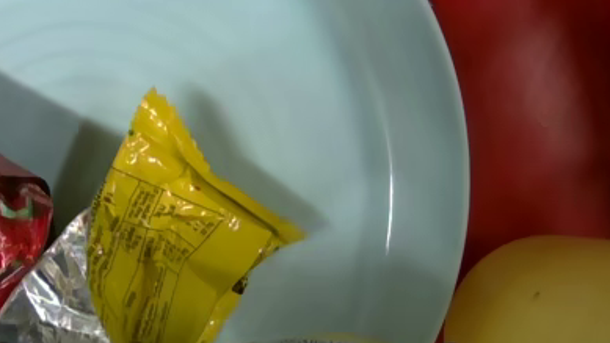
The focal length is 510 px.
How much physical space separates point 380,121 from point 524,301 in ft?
0.177

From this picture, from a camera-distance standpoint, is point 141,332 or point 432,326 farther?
point 432,326

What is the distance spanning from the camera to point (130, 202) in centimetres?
10.5

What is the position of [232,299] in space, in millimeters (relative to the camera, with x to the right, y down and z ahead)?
(-17, 30, 116)

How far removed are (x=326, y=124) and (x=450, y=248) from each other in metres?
0.044

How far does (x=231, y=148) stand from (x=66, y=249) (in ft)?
0.166

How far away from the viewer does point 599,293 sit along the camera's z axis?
4.27 inches

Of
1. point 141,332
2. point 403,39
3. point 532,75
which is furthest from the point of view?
point 532,75

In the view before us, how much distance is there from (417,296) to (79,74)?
10.3cm

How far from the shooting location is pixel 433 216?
133 millimetres

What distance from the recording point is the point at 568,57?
156mm

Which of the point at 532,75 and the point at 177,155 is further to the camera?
the point at 532,75

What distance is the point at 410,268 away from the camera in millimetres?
135

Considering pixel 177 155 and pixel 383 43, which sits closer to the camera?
pixel 177 155

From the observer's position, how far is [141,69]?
0.127 m

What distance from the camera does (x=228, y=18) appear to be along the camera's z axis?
0.131 meters

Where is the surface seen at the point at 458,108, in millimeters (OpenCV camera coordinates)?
(35, -15, 127)

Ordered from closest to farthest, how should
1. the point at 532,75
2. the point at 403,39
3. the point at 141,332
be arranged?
the point at 141,332
the point at 403,39
the point at 532,75

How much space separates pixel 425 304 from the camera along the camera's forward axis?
0.434 ft

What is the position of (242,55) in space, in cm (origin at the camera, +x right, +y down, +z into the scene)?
(-1.7, -3.0, 13.2)

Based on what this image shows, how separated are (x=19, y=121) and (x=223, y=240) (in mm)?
62

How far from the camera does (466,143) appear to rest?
0.128m
